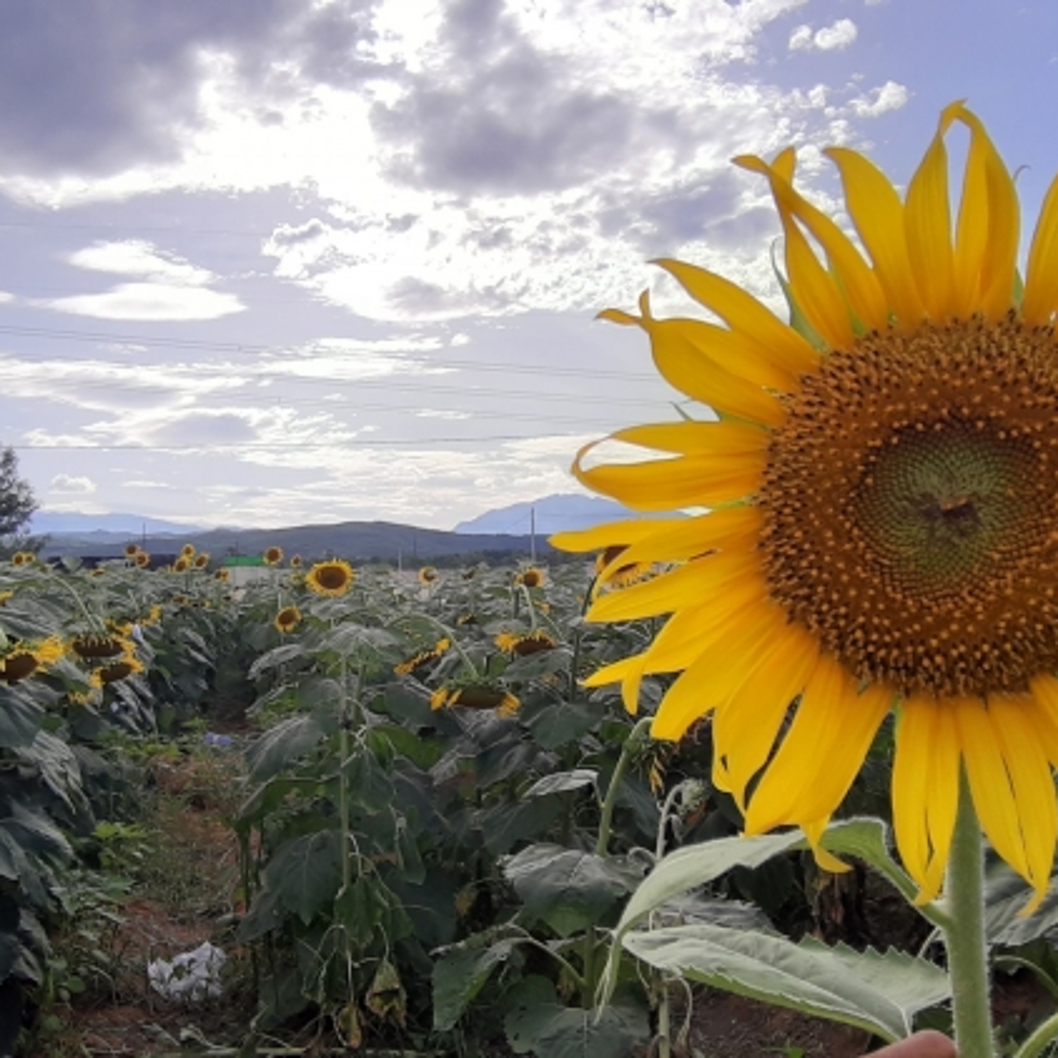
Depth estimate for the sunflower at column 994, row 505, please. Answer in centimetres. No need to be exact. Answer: Roughly 57 cm from the viewpoint.
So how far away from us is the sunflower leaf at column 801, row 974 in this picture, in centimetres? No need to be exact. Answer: I'd say 60 cm.
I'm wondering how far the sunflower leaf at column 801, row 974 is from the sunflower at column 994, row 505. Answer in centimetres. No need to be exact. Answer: I get 18 cm.
